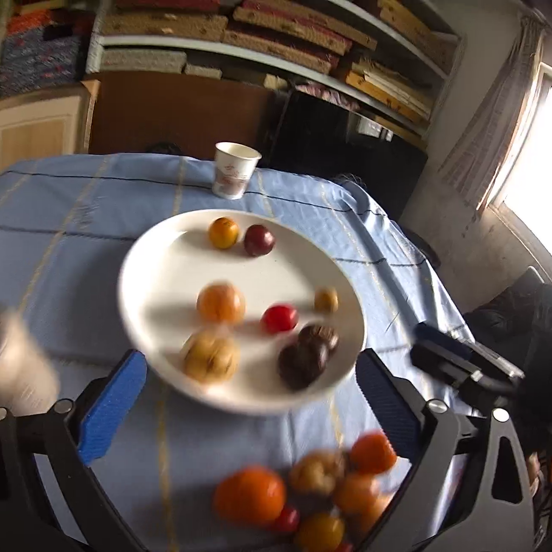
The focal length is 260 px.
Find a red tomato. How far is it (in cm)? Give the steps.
Pixel: (278, 319)
Endpoints: (261, 321), (298, 314)
Span in the image = √((298 - 261)² + (321 - 314)²) = 38 px
True span ≈ 3.6 cm
Depth = focal length × true span / span in the image = 260 × 3.6 / 38 = 24.6 cm
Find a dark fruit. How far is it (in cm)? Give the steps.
Pixel: (259, 240)
Endpoints: (246, 230), (269, 252)
Span in the image = √((269 - 246)² + (252 - 230)²) = 32 px
True span ≈ 3.9 cm
Depth = focal length × true span / span in the image = 260 × 3.9 / 32 = 31.7 cm
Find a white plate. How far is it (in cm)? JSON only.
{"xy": [172, 261], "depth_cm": 28.1}
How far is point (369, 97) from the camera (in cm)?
103.7
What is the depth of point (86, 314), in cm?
21.5
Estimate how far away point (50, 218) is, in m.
0.283
